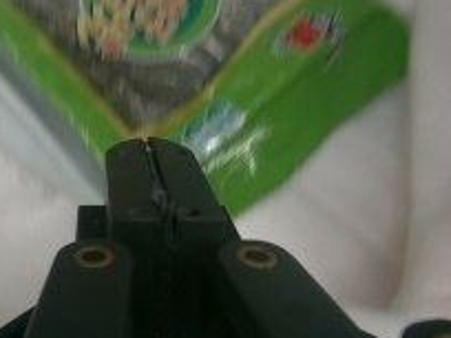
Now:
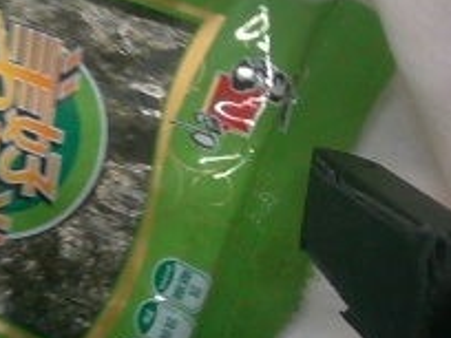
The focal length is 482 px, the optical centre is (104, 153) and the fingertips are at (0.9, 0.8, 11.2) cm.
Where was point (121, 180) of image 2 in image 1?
[213, 50]
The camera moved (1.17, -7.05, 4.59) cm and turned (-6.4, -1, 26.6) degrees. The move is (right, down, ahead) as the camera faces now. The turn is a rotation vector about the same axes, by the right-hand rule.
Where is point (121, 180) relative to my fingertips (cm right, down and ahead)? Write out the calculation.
Same point in image 1: (213, 50)
Lens distortion: small
Corrected for the turn = (213, 50) rotated by (6.4, 1, -26.6) degrees = (153, -48)
Parallax in y = -48 − 180 = -228 px
Pixels from centre = -48 − 153 = -201 px
Depth = (focal length × move down − pixels from centre × move ahead) / parallax = (482 × (-7.05) − (-201) × 4.59) / (-228) = (-3398.1 − (-922.59)) / (-228) = -2475.51 / (-228) = 10.9 cm
Right of the camera = (x − centre x) × depth / focal length = (121 − 104) × 10.9 / 482 = 0.4 cm
Down from the camera = (y − centre y) × depth / focal length = (180 − 153) × 10.9 / 482 = 0.6 cm
Offset = (right, down, depth) − fingertips = (0.4, 0.6, 10.9) − (0.9, 0.8, 11.2) = (-0.5, -0.2, -0.3) cm
Between the fingers? yes
